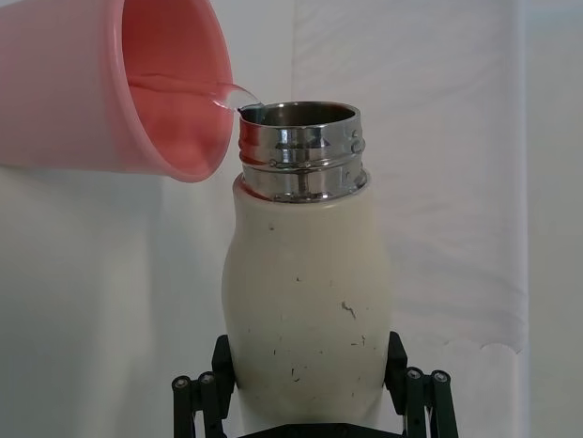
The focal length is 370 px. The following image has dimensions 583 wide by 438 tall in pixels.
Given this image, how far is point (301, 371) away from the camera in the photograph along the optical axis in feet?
0.423

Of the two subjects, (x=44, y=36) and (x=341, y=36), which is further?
(x=341, y=36)

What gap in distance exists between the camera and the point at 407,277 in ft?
1.515

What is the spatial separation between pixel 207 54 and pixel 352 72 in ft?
1.335

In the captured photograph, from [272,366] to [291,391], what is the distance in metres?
0.012

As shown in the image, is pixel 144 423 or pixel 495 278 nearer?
pixel 144 423

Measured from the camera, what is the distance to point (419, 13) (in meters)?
0.491

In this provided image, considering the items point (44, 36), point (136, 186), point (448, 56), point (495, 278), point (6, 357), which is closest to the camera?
point (44, 36)

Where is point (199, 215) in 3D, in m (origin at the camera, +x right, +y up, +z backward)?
(-0.072, 0.002, -0.289)

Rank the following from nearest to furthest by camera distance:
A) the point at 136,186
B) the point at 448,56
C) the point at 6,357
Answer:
the point at 6,357 < the point at 136,186 < the point at 448,56

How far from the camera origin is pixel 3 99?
0.362ft

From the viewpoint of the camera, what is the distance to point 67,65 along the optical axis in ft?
0.318

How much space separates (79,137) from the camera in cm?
10.8

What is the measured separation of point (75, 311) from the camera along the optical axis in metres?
0.176

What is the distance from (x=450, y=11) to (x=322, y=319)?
50.8 cm

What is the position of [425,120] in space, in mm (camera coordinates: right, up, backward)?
(173, 127, -477)

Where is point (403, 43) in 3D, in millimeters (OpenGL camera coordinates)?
(149, 234, -495)

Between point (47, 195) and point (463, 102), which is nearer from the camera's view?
point (47, 195)

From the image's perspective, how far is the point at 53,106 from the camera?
4.10 inches

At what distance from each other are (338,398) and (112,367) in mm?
130

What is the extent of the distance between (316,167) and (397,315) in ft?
1.304

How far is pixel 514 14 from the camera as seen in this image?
17.99 inches

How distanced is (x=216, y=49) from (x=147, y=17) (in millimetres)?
26
